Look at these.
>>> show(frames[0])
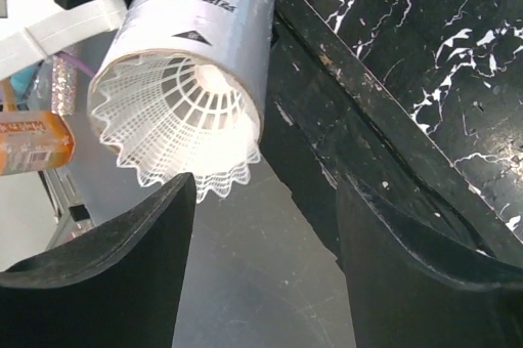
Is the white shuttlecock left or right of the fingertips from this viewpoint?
left
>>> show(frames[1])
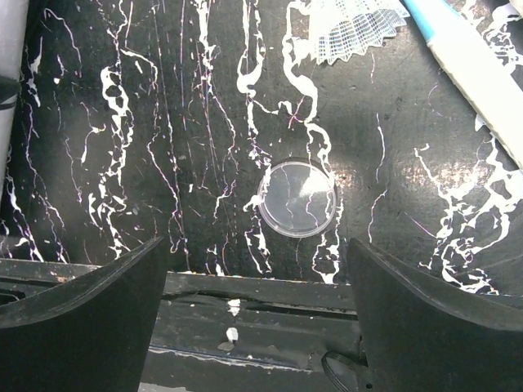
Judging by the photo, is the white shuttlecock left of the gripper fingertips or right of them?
right
